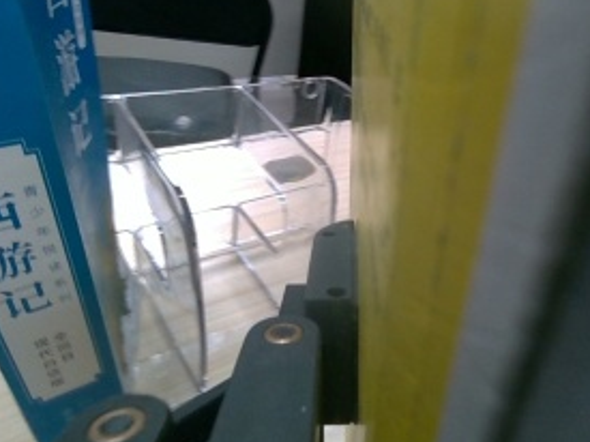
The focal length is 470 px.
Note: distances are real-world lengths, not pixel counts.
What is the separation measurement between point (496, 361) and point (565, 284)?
0.039ft

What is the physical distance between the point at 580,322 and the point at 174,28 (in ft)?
3.387

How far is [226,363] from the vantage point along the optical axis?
31.5cm

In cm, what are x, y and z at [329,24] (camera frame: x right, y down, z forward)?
(11.4, -62.9, 149.7)

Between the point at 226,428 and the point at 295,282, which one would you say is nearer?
the point at 226,428

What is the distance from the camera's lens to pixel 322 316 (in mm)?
92

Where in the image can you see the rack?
(215, 187)

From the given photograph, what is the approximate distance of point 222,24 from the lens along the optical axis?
98.3 cm

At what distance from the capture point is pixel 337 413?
95 millimetres

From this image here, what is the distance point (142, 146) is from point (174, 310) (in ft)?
0.476

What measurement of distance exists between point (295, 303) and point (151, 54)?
4.126 ft

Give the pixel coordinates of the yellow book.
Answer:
(417, 217)

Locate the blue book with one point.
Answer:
(1, 187)

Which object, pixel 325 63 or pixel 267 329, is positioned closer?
pixel 267 329

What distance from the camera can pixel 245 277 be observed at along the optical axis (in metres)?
0.383

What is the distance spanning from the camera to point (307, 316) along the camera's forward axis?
0.092 metres

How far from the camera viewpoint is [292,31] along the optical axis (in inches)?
60.77

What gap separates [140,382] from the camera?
29.7 cm

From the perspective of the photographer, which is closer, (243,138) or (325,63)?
(243,138)

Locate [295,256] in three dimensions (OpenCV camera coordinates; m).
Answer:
(0.001, 0.031, 0.411)
